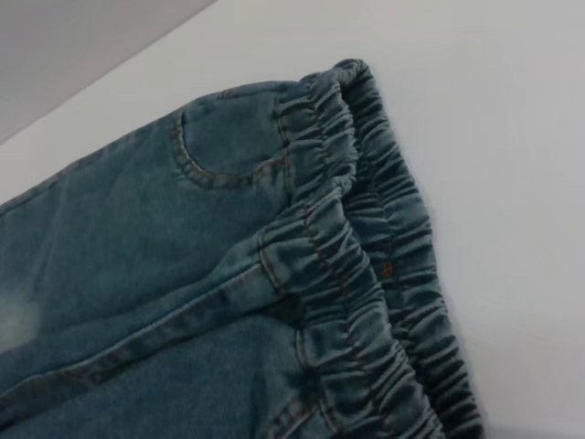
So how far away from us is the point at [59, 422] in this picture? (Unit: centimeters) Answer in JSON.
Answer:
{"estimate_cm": 29.5}
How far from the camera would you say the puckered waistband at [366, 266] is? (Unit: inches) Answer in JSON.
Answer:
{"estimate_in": 9.7}
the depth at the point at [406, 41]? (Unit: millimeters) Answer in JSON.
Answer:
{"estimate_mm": 311}
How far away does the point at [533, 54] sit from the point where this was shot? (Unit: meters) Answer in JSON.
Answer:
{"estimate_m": 0.268}
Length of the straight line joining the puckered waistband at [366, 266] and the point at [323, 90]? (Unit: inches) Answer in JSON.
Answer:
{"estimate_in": 4.2}
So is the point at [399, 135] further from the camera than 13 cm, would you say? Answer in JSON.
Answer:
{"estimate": true}
